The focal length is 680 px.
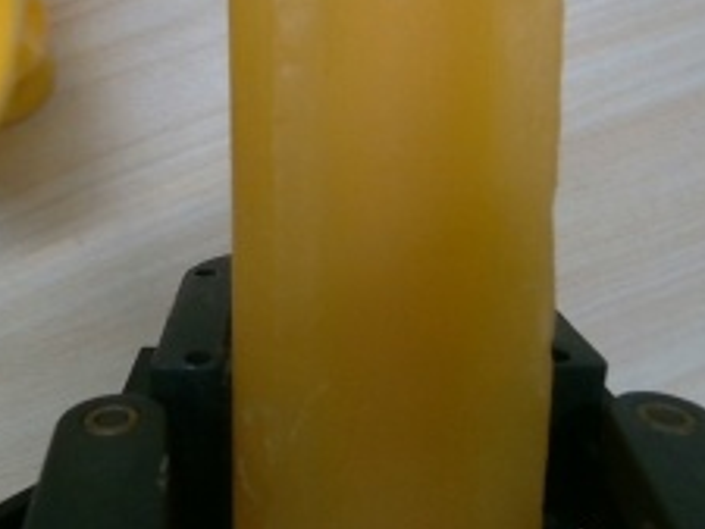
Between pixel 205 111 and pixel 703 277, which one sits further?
pixel 703 277

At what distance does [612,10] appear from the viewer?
216 mm

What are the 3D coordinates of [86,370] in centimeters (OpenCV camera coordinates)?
(-7.5, 3.0, 18.4)

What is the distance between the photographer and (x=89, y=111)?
0.605 ft

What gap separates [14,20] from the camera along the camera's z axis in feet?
0.41

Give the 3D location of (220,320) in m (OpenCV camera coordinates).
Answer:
(-0.018, 0.008, 0.091)

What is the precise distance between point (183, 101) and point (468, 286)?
14.6 centimetres

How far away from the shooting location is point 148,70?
0.616ft

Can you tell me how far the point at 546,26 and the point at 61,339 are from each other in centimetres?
16.0

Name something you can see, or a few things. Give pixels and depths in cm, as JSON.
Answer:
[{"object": "thick yellow upright bar", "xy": [393, 120], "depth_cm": 6.1}]

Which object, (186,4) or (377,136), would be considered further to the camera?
(186,4)

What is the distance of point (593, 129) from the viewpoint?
21.4cm

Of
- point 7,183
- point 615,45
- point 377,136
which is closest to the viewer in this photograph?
point 377,136

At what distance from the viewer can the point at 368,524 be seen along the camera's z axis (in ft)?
0.22

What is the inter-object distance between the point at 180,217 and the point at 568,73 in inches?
4.91

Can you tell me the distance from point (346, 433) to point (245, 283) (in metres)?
0.02

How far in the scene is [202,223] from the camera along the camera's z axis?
0.625ft

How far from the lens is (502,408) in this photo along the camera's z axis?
6.9cm
